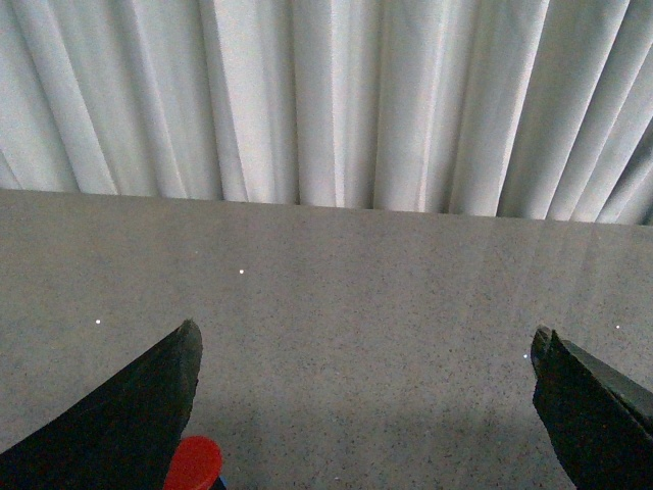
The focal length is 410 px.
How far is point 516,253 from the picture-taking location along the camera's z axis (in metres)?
0.588

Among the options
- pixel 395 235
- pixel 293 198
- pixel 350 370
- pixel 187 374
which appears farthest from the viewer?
pixel 293 198

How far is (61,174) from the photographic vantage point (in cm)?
74.8

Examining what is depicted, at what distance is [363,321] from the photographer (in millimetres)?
462

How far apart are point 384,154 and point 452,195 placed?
5.76 inches

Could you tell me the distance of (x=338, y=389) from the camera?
379mm

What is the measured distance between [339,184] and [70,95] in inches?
17.63

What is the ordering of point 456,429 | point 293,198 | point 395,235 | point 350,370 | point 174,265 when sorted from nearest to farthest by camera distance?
point 456,429, point 350,370, point 174,265, point 395,235, point 293,198

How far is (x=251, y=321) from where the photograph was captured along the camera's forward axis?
0.461 m

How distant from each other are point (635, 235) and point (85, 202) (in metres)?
0.940

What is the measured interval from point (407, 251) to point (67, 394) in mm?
440

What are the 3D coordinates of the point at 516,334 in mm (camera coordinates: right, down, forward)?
(209, 91, 443)

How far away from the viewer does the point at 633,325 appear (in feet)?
1.500

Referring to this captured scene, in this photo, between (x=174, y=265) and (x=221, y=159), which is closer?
(x=174, y=265)

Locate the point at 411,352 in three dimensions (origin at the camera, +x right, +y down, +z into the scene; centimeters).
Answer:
(8.8, 10.5, 42.0)

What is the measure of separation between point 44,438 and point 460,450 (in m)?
0.333

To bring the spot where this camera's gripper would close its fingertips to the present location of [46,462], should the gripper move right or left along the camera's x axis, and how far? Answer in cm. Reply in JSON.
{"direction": "left", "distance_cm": 4.9}

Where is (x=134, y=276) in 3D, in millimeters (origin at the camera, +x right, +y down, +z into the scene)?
(-255, 33, 538)

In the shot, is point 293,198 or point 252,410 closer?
point 252,410

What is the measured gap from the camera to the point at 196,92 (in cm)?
63.0

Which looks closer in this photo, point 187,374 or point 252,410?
point 187,374

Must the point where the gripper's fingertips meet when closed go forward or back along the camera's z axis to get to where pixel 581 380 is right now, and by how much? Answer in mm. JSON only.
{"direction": "back", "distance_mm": 20}

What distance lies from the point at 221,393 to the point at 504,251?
0.438 metres

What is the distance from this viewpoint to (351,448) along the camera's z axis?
0.328 meters

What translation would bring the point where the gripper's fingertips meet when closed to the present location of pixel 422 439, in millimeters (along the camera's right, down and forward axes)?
(71, 134, 233)

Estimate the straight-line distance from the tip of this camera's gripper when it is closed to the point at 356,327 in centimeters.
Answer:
35.8

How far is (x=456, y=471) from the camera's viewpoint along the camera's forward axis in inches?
12.30
